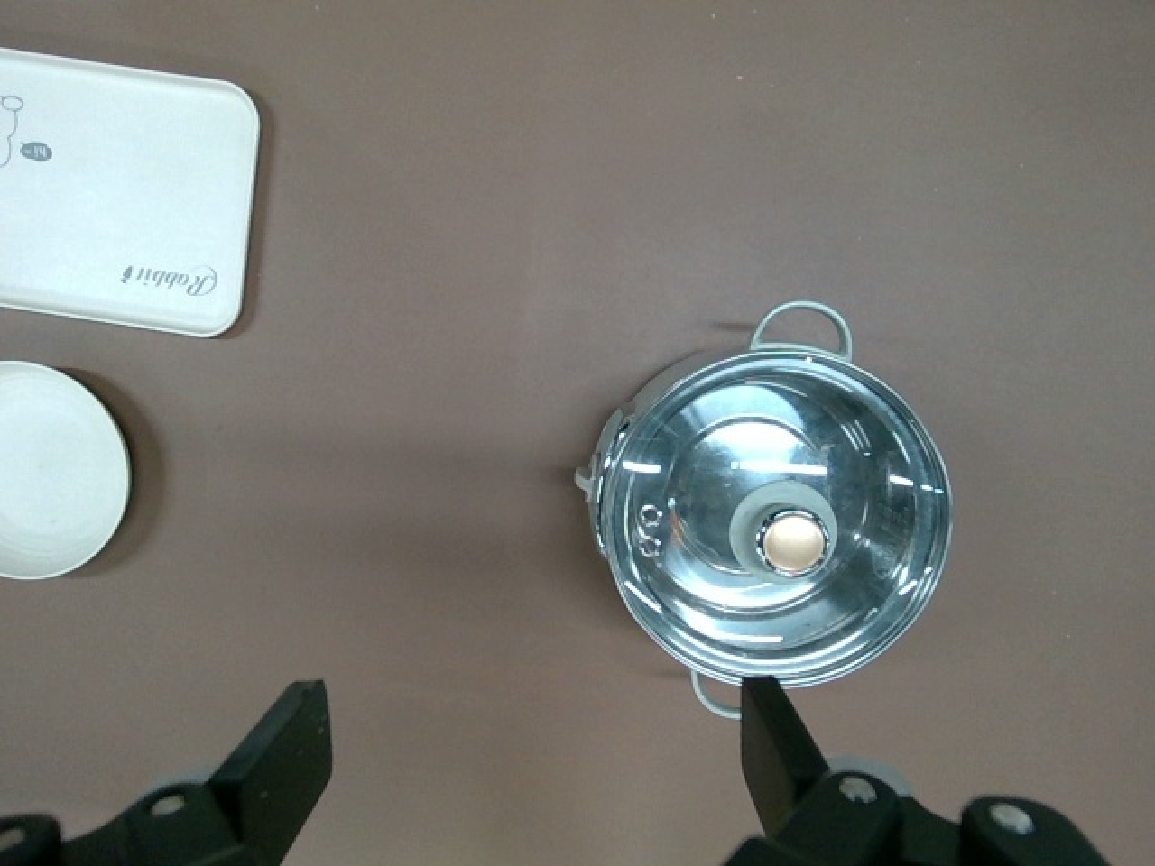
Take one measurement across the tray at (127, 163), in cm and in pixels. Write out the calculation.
True span: about 22.0 cm
Edge pixels: (99, 320), (137, 70)
Apparent span = sqrt((137 - 99)^2 + (320 - 70)^2) = 253 px
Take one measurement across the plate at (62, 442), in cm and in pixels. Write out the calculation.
True span: about 17.9 cm
Edge pixels: (64, 376), (64, 572)
Apparent span = 572 - 376 = 196 px
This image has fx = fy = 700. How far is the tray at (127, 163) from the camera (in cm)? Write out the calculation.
Depth = focal length * true span / apparent span = 700 * 22.0 / 253 = 60.9 cm
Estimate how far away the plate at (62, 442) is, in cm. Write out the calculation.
Depth = focal length * true span / apparent span = 700 * 17.9 / 196 = 63.9 cm
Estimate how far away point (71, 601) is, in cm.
65.7
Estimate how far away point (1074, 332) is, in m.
0.586
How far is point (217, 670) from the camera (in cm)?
65.6
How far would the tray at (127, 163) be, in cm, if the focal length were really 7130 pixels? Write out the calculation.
Depth = focal length * true span / apparent span = 7130 * 22.0 / 253 = 620.0 cm
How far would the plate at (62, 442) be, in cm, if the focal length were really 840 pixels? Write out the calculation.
Depth = focal length * true span / apparent span = 840 * 17.9 / 196 = 76.7 cm
